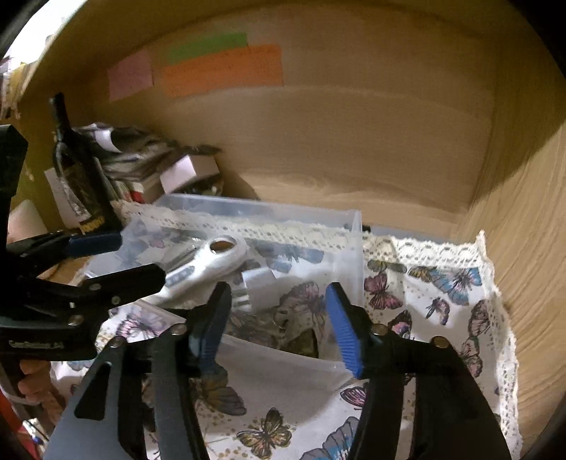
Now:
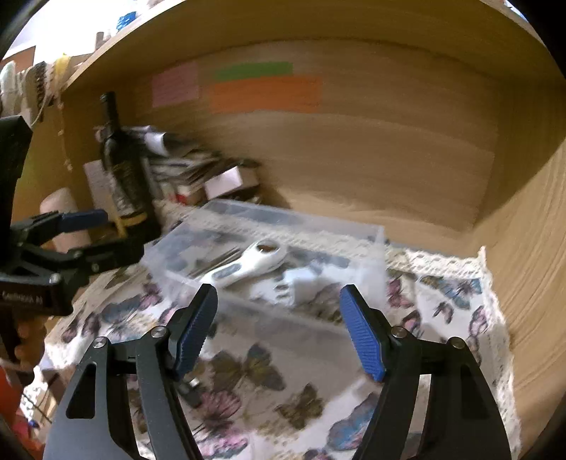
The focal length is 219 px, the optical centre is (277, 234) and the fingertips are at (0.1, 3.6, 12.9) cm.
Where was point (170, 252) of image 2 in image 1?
[127, 255]
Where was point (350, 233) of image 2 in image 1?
[323, 221]
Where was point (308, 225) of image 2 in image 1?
[274, 215]
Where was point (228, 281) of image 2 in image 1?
[182, 287]
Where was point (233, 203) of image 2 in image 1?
[189, 196]
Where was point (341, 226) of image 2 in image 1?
[312, 214]
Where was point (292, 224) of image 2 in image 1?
[255, 215]
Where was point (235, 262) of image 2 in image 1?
[189, 265]
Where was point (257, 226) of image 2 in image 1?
[216, 221]
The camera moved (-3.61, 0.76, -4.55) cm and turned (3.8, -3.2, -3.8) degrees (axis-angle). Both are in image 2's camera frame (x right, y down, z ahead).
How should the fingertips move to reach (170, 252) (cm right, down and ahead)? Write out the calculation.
Same point in image 1: (127, 255)
Lens distortion: too large to triangulate
Depth ≈ 25.8 cm
Right of the camera ≈ -13.8 cm
Down from the camera ≈ 2.2 cm
Offset = (right, down, depth) - fingertips = (-13.8, 2.2, 25.8) - (0.1, 3.6, 12.9) = (-13.9, -1.4, 12.9) cm
If I closed now, would that point be between the fingertips? no
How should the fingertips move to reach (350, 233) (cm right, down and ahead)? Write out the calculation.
Same point in image 1: (323, 221)
Lens distortion: too large to triangulate
Depth ≈ 28.8 cm
Right of the camera ≈ 9.9 cm
Down from the camera ≈ -0.2 cm
Offset = (right, down, depth) - fingertips = (9.9, -0.2, 28.8) - (0.1, 3.6, 12.9) = (9.8, -3.8, 15.9) cm
If I closed now, would that point be between the fingertips? no
